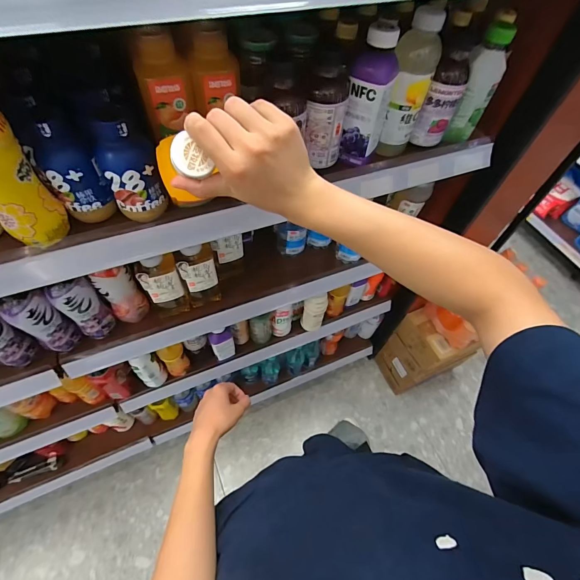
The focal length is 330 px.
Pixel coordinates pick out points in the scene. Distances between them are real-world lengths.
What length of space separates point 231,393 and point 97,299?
303 millimetres

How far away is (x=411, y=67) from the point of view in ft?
1.545

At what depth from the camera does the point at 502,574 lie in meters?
0.162

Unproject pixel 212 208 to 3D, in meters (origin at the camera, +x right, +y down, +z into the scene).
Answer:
(-0.117, -0.123, 0.499)

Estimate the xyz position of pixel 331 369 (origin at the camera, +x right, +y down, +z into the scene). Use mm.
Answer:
(193, 371, 1535)

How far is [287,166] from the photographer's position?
28.3 centimetres

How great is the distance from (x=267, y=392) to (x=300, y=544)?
119.9 centimetres

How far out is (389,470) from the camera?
0.347 meters

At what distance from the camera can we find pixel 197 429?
18.87 inches

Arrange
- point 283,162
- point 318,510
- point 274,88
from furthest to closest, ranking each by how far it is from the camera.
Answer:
point 274,88 → point 318,510 → point 283,162

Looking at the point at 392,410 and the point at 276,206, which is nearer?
the point at 276,206

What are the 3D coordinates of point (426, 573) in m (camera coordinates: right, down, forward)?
(0.076, 0.157, 0.182)

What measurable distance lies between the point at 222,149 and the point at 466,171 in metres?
0.550

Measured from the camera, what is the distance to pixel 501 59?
1.650 ft

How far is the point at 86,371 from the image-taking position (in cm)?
71.6

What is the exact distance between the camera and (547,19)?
525 mm

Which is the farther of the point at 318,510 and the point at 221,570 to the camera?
the point at 221,570

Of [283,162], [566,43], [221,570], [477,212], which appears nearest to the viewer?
[283,162]

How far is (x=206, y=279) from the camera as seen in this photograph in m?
0.660

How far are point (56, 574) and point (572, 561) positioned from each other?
5.232 feet

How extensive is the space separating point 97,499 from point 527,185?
1777 millimetres

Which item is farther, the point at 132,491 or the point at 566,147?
the point at 132,491

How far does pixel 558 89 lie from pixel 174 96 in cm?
60.8
